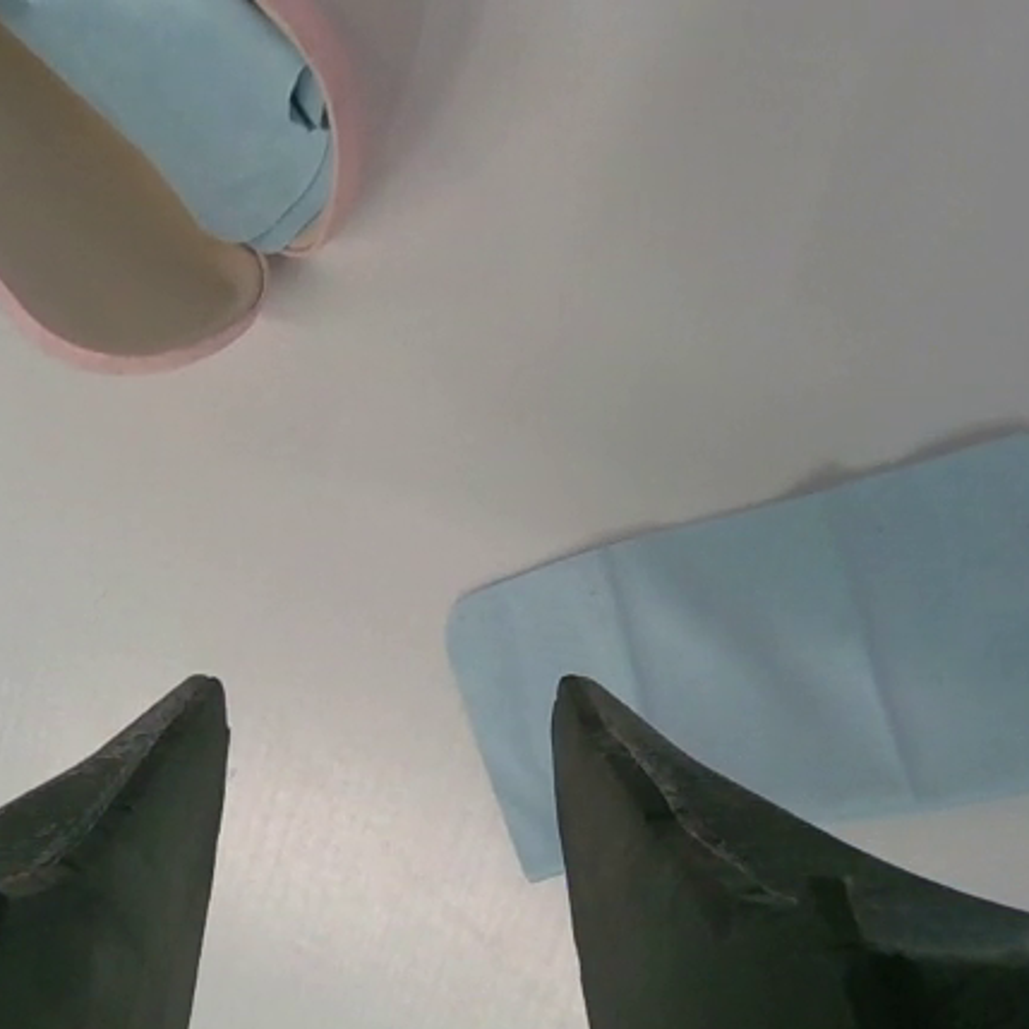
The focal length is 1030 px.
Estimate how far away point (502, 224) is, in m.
0.231
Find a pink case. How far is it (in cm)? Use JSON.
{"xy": [70, 229], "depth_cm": 22.6}
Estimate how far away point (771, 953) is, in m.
0.064
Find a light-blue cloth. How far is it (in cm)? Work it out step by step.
Pixel: (874, 636)
Endpoints: (767, 504), (851, 816)
Apparent size = √((851 - 767)² + (816 - 504)²) = 323 px
True size ≈ 6.7 cm
Distance from the camera = focal length · true size / apparent size = 1030 · 6.7 / 323 = 21.4 cm
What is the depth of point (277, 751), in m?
0.255
